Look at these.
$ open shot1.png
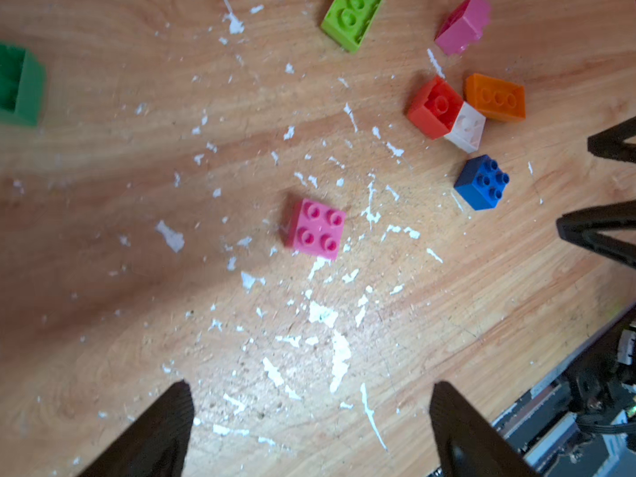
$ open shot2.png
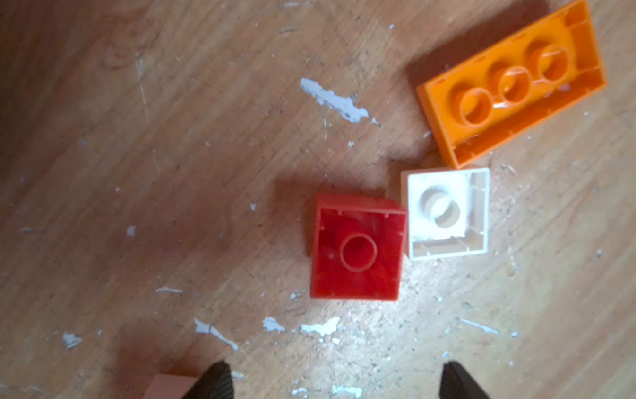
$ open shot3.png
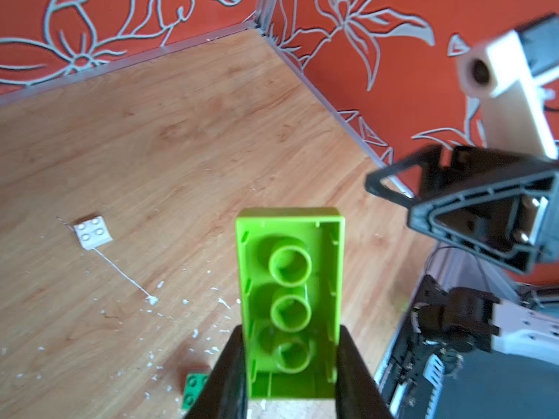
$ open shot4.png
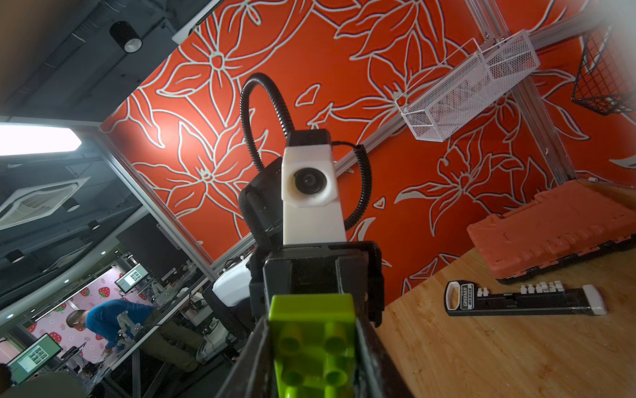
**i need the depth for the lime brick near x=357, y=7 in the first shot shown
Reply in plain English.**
Along the camera's viewing axis, the lime brick near x=357, y=7 in the first shot shown is 22.5cm out.

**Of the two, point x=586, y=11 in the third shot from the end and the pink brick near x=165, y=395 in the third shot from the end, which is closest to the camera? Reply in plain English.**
Of point x=586, y=11 in the third shot from the end and the pink brick near x=165, y=395 in the third shot from the end, nearest the camera position is point x=586, y=11 in the third shot from the end.

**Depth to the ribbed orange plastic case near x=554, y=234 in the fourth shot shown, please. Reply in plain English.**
The distance from the camera to the ribbed orange plastic case near x=554, y=234 in the fourth shot shown is 53.3cm.

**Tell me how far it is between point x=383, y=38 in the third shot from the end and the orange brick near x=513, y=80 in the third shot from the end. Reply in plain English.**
Going straight from point x=383, y=38 in the third shot from the end to the orange brick near x=513, y=80 in the third shot from the end covers 5.1cm.

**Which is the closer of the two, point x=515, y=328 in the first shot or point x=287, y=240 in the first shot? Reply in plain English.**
Comparing point x=515, y=328 in the first shot and point x=287, y=240 in the first shot, the smaller distance from the camera belongs to point x=287, y=240 in the first shot.

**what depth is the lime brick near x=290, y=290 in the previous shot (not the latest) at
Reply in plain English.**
The distance between the lens and the lime brick near x=290, y=290 in the previous shot (not the latest) is 8.2cm.

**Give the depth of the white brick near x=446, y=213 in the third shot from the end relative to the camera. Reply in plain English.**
The white brick near x=446, y=213 in the third shot from the end appears at a camera distance of 12.3cm.

